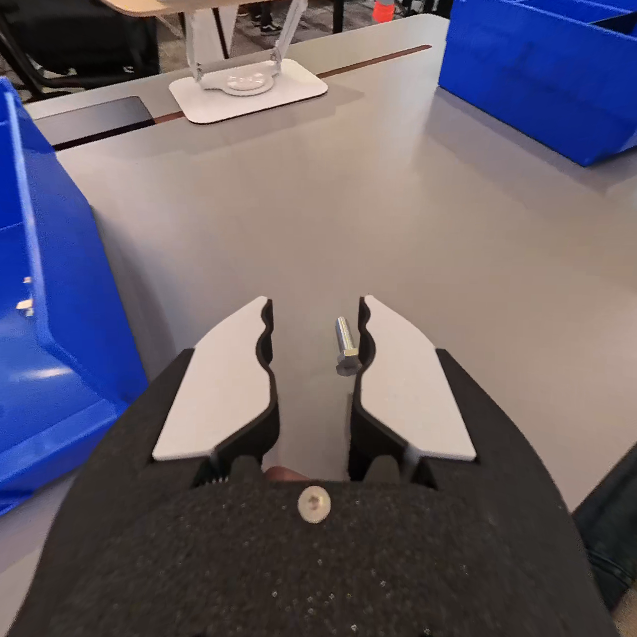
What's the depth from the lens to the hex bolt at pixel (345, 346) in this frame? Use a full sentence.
The hex bolt at pixel (345, 346) sits 19.2 centimeters from the camera.
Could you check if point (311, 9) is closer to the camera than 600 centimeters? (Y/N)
Y.
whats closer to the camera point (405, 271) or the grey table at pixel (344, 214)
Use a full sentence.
In this photo, of point (405, 271) and the grey table at pixel (344, 214), the one closer to the camera is point (405, 271).
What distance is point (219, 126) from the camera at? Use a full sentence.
From the viewpoint of this photo, point (219, 126) is 37.5 centimeters away.
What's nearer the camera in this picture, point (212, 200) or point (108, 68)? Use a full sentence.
Comparing how far point (212, 200) and point (108, 68) are from the camera, the nearer is point (212, 200).
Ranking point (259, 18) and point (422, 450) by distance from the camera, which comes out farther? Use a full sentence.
Seen from the camera, of point (259, 18) and point (422, 450) the further one is point (259, 18).
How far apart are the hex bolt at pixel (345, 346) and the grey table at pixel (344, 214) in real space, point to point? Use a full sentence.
The hex bolt at pixel (345, 346) and the grey table at pixel (344, 214) are 15.6 centimeters apart.
